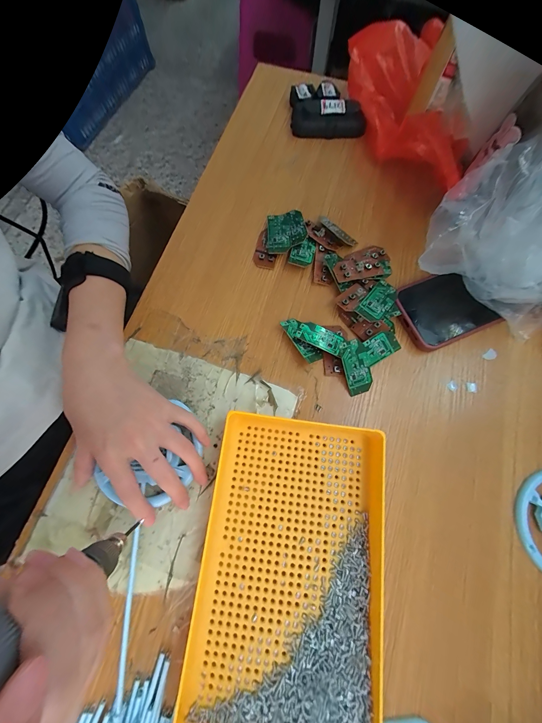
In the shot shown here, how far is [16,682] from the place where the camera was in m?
0.079

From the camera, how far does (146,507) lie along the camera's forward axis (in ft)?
0.777

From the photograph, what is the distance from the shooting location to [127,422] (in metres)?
0.224

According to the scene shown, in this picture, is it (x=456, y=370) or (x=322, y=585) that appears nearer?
(x=322, y=585)

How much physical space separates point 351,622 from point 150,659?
17.4cm

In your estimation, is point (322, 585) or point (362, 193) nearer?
point (322, 585)

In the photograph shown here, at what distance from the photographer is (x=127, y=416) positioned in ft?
0.737

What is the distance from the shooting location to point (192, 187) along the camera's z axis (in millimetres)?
1363

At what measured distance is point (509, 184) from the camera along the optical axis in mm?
264

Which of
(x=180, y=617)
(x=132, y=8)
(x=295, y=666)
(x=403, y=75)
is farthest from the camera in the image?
(x=132, y=8)

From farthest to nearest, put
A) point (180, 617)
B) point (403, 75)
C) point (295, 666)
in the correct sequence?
point (403, 75), point (180, 617), point (295, 666)

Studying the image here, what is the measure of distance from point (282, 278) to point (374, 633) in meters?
0.354

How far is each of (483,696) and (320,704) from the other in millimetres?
151

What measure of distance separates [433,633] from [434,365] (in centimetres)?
25.4

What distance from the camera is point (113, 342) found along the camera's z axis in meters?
0.239

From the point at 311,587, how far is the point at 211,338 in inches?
10.24

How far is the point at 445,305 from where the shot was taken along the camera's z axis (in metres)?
0.336

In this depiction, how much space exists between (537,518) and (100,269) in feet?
1.611

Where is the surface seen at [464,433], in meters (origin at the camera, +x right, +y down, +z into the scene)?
(0.211, 0.078, 0.288)

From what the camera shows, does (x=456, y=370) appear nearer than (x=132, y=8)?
Yes

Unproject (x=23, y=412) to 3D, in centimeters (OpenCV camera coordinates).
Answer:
(-23.3, 4.8, 25.0)

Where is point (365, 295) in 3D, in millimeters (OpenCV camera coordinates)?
(112, -78, 312)

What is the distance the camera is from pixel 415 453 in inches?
11.17
